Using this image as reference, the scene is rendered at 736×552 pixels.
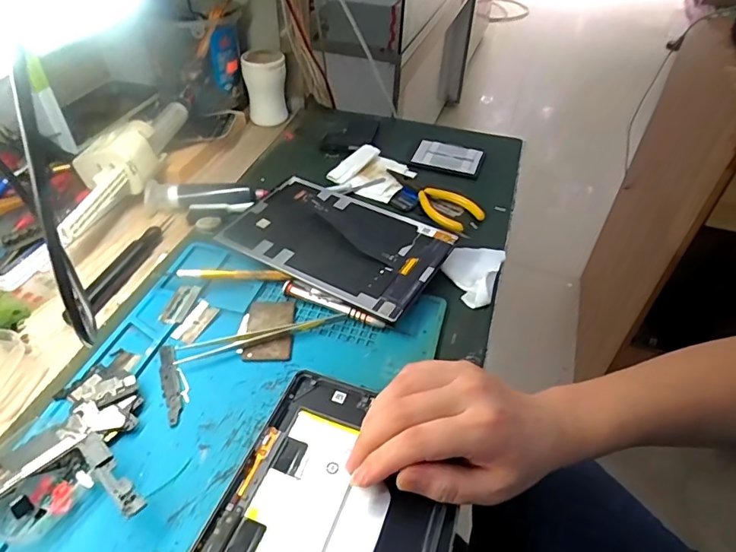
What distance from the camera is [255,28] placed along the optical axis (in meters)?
0.660

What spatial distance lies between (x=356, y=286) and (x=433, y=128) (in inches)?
12.11

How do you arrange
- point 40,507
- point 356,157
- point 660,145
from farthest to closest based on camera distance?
point 660,145 > point 356,157 > point 40,507

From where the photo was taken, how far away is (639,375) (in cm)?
36.1

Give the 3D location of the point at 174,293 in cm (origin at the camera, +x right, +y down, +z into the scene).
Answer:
(-16.5, 1.5, 42.4)

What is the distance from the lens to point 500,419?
29.0cm

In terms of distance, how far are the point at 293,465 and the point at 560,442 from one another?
0.561 feet

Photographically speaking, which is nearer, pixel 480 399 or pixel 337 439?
pixel 480 399

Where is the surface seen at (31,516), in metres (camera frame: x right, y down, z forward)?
(-0.194, 0.139, 0.287)

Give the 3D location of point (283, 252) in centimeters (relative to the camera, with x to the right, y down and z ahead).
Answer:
(-7.7, -2.1, 45.0)

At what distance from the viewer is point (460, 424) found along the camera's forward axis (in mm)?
284

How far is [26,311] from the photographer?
0.415 meters

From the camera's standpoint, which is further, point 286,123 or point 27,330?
point 286,123

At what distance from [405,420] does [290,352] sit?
0.124 m

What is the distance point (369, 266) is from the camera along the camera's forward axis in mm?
432

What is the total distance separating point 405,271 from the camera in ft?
1.412

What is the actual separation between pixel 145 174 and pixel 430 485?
41.1cm

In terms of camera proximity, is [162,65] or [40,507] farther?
[162,65]

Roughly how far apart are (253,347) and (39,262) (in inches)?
8.99

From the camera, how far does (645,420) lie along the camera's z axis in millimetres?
340

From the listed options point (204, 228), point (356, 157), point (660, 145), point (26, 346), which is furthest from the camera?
point (660, 145)

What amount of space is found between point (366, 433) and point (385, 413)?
17 millimetres

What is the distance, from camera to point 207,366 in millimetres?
374
